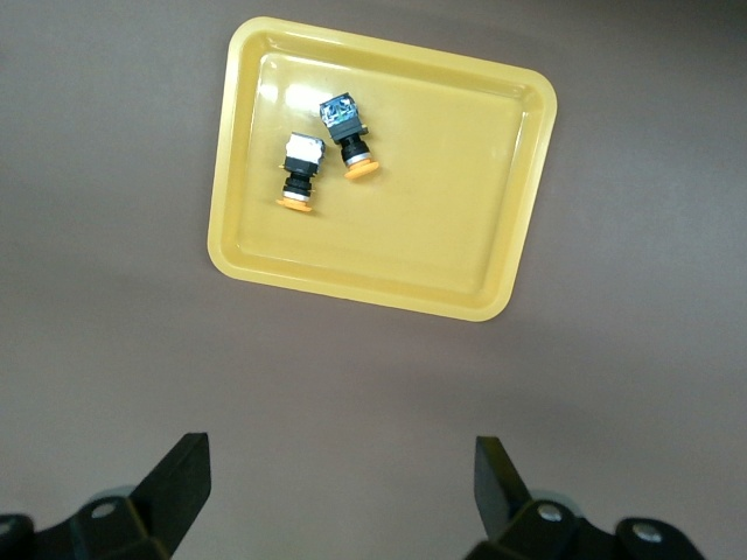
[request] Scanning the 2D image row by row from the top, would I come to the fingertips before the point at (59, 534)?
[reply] Yep
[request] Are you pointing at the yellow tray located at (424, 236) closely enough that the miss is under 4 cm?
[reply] Nope
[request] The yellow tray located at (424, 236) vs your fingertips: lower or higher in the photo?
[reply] Higher
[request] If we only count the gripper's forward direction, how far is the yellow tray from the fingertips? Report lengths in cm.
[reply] 35.6 cm
